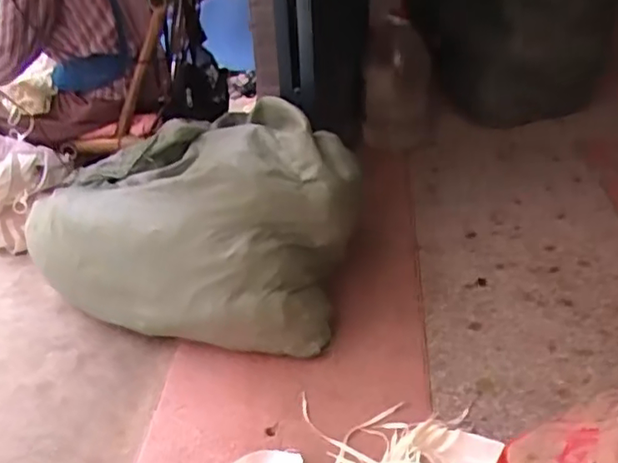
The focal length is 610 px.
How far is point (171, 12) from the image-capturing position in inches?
55.24

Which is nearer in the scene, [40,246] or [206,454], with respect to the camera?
[206,454]

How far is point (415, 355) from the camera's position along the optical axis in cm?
123.9

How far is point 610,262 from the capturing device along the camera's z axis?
1497 millimetres

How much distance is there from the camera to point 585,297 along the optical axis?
1.399 meters

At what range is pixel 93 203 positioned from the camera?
1.164 m

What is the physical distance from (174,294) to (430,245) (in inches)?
27.82

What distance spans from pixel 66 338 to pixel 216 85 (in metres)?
0.698

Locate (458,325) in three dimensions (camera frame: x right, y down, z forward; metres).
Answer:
(0.319, 0.200, 1.304)

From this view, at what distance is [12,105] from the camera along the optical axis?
4.979ft

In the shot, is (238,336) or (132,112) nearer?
(238,336)

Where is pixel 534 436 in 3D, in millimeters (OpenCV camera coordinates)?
(115, 105, 311)

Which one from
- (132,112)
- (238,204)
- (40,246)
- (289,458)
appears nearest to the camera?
(289,458)

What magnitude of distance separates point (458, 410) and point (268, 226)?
1.600 ft

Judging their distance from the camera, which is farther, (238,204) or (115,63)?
(115,63)

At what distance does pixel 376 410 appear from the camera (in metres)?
1.118

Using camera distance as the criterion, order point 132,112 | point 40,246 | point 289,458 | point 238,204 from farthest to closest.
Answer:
1. point 132,112
2. point 40,246
3. point 238,204
4. point 289,458

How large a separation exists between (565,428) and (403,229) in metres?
1.166

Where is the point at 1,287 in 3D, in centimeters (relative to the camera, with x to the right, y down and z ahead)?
(-77.1, 14.1, 152.8)

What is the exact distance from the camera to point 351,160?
1.262 m

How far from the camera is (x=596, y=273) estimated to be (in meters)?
1.462

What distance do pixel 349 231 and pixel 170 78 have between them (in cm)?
61.8

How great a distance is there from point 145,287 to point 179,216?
0.499ft
